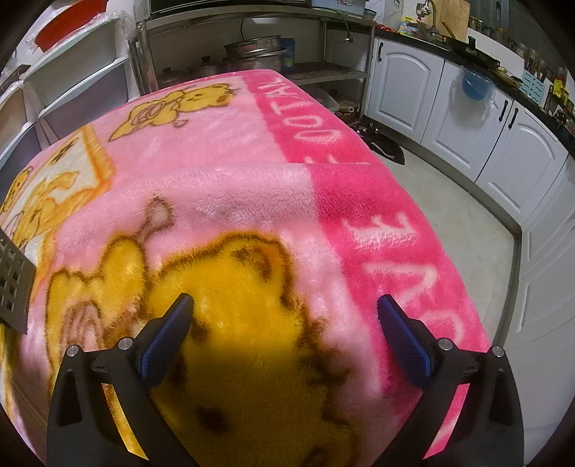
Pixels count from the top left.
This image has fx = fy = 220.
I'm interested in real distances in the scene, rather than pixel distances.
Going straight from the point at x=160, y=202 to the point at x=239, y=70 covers eighty-two centimetres.
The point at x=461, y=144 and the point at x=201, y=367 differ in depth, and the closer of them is the point at x=201, y=367.
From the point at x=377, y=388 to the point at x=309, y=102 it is twenty-nine centimetres.
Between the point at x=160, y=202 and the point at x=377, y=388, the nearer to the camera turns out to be the point at x=377, y=388.
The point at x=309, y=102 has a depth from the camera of twenty-four centimetres.
